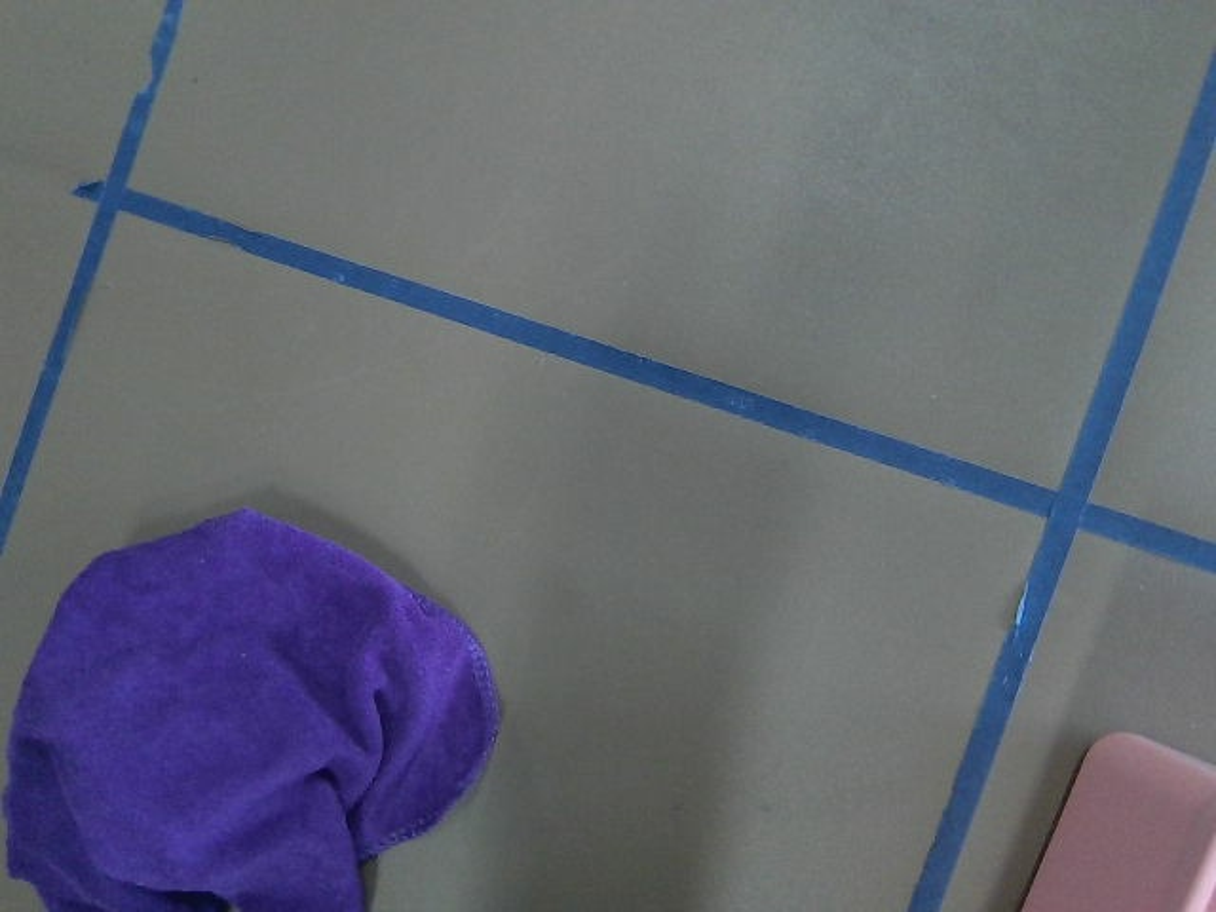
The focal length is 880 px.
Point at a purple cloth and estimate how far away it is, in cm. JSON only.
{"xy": [251, 713], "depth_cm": 32.3}
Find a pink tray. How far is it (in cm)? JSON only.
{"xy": [1133, 844], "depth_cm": 24.3}
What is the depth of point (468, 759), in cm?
33.5
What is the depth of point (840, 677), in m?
0.318
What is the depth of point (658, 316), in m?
0.333
